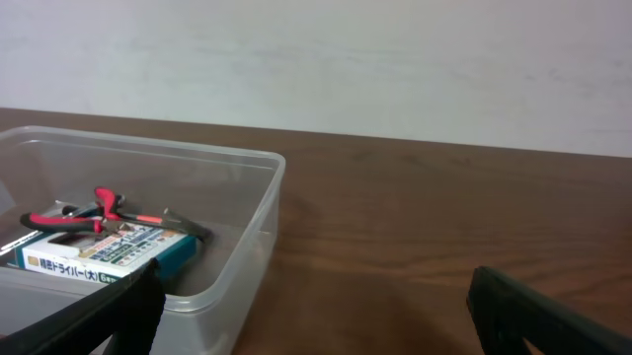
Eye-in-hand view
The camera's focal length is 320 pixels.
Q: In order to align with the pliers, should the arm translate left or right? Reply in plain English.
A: For the pliers, it's left.
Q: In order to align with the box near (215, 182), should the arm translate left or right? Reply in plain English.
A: For the box near (215, 182), it's left.
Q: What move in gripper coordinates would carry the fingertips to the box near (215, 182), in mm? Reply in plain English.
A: It's 105 mm to the left, 78 mm down and 236 mm forward in the gripper's frame.
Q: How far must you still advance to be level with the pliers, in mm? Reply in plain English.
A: 195 mm.
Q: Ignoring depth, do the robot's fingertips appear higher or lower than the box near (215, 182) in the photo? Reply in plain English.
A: In the photo, the robot's fingertips appear lower than the box near (215, 182).
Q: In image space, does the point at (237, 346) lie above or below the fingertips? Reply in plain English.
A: The point at (237, 346) appears below the fingertips in the photo.
